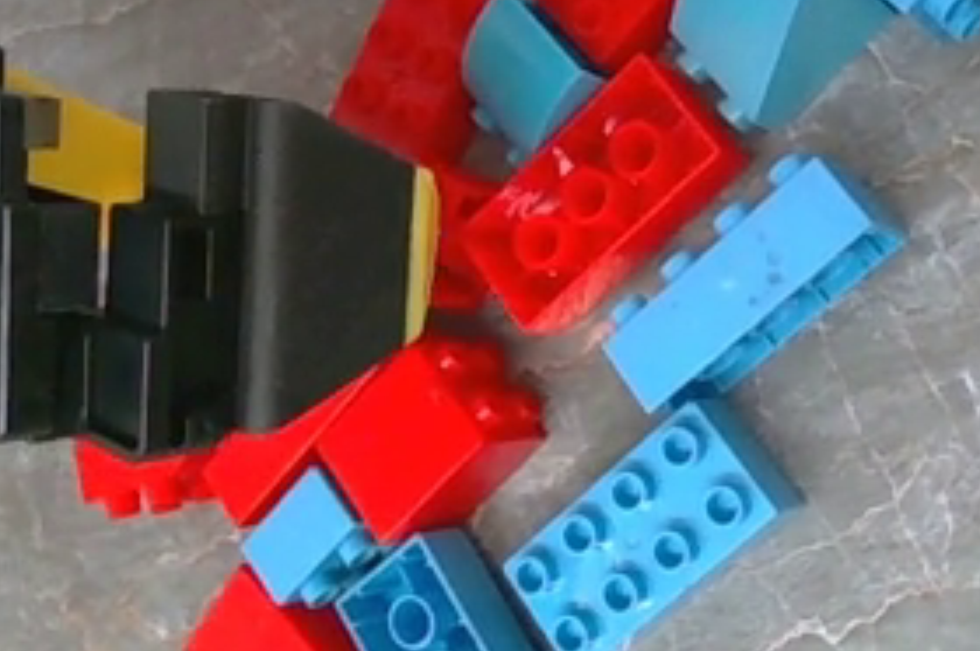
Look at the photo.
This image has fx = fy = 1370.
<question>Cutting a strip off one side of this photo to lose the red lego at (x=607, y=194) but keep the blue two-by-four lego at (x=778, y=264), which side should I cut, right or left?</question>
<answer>left</answer>
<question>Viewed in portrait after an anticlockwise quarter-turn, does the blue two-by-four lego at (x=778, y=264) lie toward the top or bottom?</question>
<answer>top</answer>
